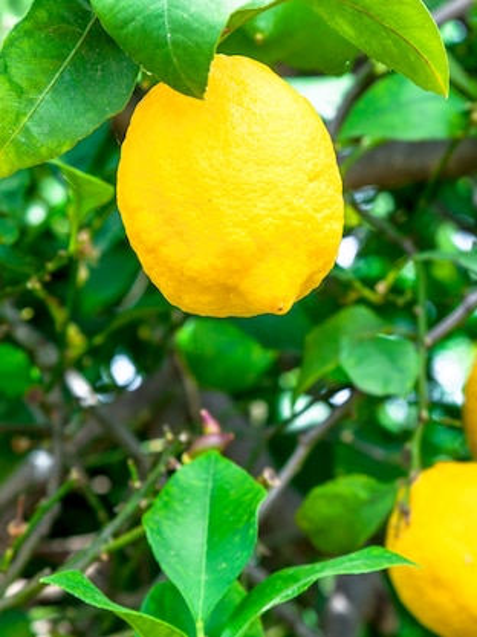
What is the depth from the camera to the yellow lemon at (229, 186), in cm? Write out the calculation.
Opposite edges: (226, 54), (226, 317)
Physical size across the view ≈ 8.4 cm
Apparent size = 317 - 54 = 263 px
Focal length ≈ 2140 px
Depth = focal length * physical size / apparent size = 2140 * 8.4 / 263 = 68.3 cm
